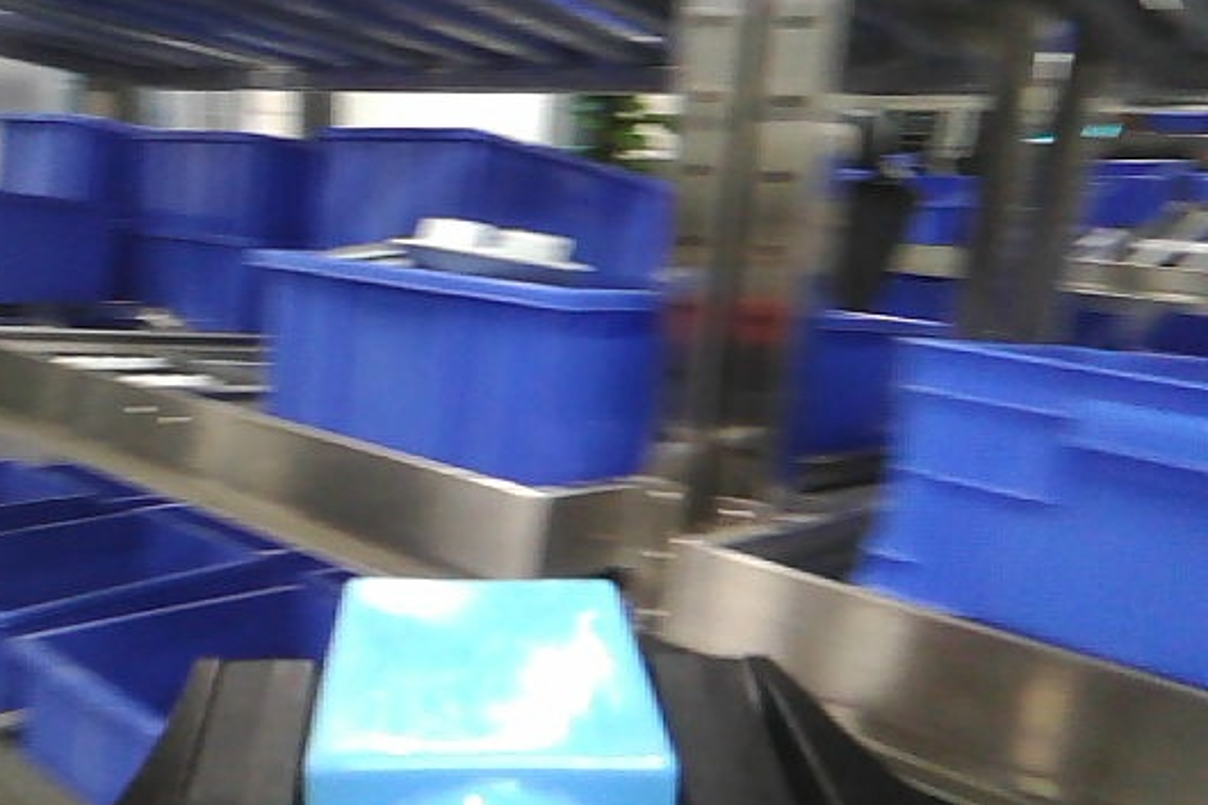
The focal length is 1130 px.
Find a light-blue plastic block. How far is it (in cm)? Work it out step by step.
Pixel: (491, 689)
Opposite edges: (304, 799), (678, 799)
Span in pixels = 678 - 304 = 374 px
Physical span ≈ 3.1 cm
Distance from the camera = focal length · physical span / span in pixels = 1130 · 3.1 / 374 = 9.4 cm
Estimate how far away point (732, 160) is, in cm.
78.9
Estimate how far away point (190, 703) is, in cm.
11.0
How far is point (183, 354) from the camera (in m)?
1.515
